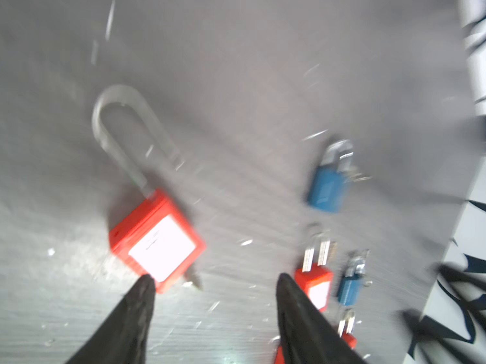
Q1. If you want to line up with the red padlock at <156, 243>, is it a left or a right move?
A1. left

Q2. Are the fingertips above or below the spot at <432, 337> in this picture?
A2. above

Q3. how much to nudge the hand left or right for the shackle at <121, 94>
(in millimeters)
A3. left by 50 millimeters

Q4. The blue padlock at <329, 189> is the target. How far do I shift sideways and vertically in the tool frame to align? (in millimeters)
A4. right by 117 millimeters, then down by 31 millimeters

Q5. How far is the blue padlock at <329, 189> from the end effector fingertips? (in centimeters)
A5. 17.1 centimeters

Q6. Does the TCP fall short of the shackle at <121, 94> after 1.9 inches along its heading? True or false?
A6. true

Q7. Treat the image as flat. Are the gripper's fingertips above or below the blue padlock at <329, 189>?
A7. below

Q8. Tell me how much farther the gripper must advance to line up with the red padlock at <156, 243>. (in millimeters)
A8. 35 millimeters

